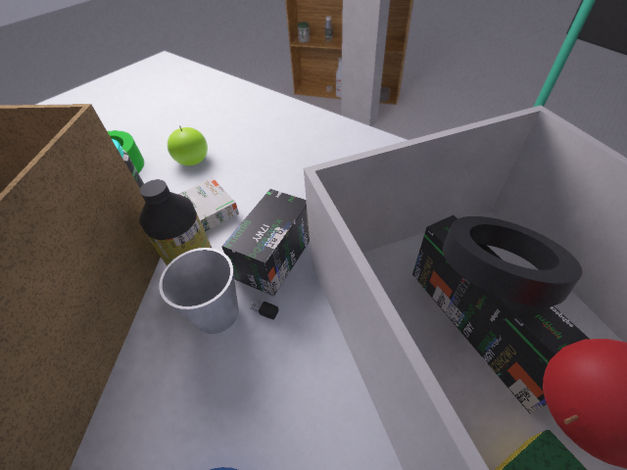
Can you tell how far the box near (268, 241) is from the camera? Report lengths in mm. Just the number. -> 414
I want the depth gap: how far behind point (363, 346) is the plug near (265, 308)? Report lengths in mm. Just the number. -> 98
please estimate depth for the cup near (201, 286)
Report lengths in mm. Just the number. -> 431
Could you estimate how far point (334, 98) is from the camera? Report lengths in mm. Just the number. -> 2190
